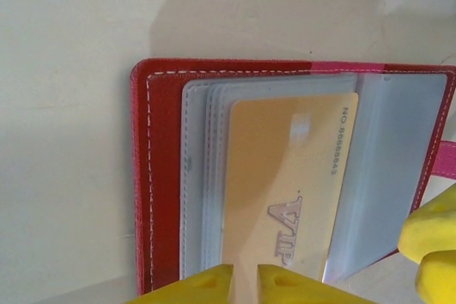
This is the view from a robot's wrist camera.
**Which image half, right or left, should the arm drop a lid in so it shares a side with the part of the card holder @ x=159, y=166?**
left

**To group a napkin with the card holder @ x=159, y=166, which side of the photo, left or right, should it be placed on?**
left

